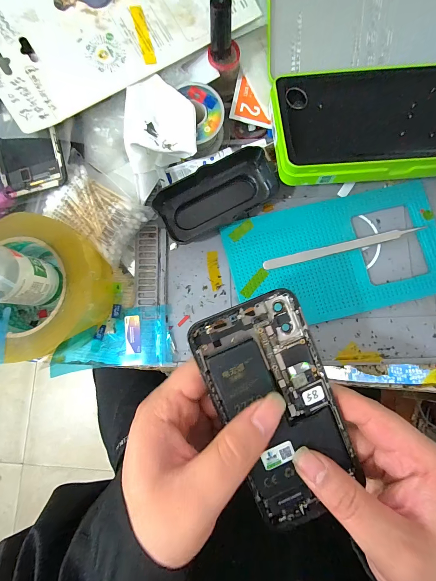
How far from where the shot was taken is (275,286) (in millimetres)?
245

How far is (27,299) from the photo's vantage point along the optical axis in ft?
0.633

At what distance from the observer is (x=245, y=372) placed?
15.6cm

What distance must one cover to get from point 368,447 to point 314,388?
53 mm

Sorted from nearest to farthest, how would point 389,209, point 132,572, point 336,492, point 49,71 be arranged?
1. point 132,572
2. point 336,492
3. point 49,71
4. point 389,209

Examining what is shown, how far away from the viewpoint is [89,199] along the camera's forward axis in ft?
0.767

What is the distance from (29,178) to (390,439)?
338 mm

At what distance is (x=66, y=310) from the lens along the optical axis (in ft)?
0.693

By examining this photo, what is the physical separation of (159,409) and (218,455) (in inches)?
1.73

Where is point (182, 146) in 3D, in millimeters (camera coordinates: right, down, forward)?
(-30, -125, 226)

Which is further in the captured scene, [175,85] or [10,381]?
[10,381]

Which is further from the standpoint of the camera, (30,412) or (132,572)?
(30,412)

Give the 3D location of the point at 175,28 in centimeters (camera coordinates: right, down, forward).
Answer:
(-3.6, -22.7, 22.7)

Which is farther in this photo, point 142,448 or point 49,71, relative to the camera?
point 49,71

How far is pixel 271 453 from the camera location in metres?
0.162

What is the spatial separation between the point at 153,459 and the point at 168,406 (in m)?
0.027

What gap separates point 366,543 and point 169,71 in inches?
14.12

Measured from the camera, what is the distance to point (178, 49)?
0.749 feet

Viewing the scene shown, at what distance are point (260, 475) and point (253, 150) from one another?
0.255 metres

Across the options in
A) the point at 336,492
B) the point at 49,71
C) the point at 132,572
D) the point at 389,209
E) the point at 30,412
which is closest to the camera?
the point at 132,572

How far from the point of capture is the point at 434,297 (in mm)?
246

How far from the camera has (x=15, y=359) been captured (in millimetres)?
207

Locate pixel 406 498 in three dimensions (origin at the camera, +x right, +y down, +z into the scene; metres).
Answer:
(0.106, 0.117, 0.148)
